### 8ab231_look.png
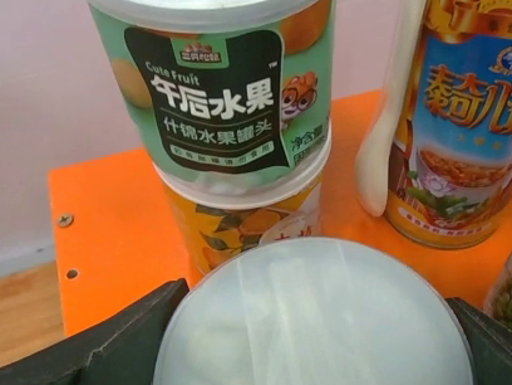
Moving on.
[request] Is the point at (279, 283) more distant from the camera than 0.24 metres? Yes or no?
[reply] no
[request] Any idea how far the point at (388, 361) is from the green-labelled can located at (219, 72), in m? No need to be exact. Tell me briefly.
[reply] ~0.08 metres
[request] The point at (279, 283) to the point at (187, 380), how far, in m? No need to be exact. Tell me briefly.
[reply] Approximately 0.03 metres.
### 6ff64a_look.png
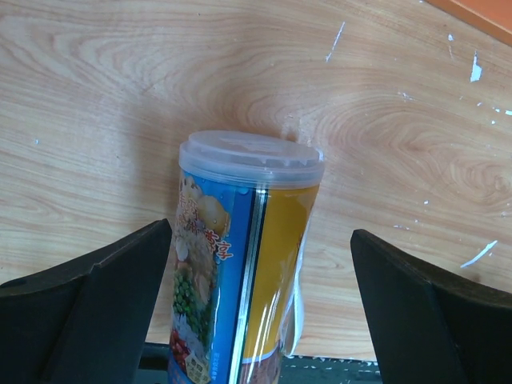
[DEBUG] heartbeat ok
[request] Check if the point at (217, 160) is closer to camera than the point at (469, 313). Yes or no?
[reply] no
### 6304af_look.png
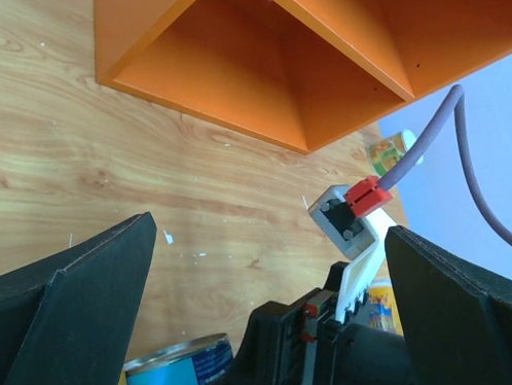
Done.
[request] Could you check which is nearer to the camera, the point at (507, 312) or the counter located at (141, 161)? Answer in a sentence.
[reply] That's the point at (507, 312).
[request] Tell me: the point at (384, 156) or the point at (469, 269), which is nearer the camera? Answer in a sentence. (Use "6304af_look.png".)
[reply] The point at (469, 269) is nearer.
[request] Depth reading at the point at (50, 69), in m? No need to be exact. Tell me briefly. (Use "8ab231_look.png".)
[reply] 0.52 metres, roughly.
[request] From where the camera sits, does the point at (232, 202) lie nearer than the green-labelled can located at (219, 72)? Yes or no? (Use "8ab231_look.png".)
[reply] no
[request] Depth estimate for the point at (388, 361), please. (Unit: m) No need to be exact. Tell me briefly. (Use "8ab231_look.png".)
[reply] Somewhere near 0.10 metres.
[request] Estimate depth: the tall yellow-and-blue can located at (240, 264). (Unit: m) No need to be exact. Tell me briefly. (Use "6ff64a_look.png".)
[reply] Approximately 0.13 metres.
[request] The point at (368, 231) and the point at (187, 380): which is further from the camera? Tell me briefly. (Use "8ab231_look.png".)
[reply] The point at (368, 231), I'd say.
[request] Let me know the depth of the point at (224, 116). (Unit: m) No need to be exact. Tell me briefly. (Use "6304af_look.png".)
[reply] Roughly 0.50 metres from the viewpoint.
